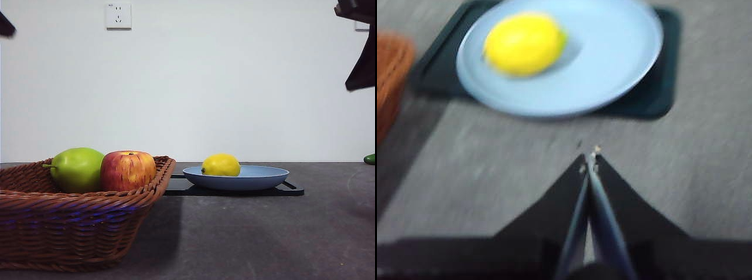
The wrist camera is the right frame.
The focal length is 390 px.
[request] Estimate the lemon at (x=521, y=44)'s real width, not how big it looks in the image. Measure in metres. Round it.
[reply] roughly 0.07 m
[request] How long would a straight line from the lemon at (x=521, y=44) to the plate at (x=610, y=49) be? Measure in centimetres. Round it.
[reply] roughly 10 cm
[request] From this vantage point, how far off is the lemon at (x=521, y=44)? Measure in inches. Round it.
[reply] roughly 14 in
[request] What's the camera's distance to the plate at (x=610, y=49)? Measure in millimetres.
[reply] roughly 402 mm
